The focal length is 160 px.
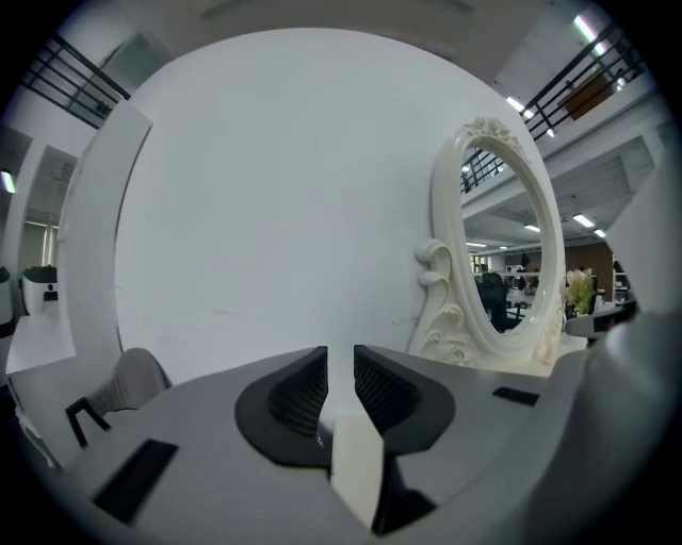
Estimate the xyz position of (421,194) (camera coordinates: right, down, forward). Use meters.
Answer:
(0.187, -0.173, 0.320)

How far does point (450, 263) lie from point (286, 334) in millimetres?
360

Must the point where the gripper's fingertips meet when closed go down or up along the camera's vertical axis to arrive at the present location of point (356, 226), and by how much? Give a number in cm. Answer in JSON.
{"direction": "up", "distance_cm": 14.5}

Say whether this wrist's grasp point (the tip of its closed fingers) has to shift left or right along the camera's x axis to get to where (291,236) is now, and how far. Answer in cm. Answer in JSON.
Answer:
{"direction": "left", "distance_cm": 10.6}

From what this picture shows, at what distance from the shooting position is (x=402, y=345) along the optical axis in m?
0.312

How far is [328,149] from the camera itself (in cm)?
32.4

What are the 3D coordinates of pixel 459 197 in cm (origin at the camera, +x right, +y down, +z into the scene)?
(25.2, -15.3, 27.2)

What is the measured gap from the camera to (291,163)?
324 millimetres

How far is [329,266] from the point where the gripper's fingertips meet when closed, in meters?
0.220

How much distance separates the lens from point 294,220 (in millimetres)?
322

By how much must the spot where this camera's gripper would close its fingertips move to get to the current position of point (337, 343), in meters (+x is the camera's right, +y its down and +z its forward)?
(-0.011, 0.098, 0.206)

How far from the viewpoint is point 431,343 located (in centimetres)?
27.0

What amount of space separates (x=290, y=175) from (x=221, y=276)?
0.281 metres

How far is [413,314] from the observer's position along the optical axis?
31.6cm

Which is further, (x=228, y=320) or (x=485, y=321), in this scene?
(x=228, y=320)

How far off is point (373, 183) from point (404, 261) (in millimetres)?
181

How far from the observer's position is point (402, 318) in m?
0.316

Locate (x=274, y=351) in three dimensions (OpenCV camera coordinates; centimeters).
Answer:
(-14.1, 17.8, 31.7)

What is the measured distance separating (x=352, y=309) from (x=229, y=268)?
285mm

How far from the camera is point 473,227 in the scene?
30.3 centimetres

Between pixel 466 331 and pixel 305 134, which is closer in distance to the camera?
pixel 466 331

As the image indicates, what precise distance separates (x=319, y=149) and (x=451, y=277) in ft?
1.316

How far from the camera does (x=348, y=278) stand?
1.047ft

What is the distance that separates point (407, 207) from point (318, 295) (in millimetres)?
268
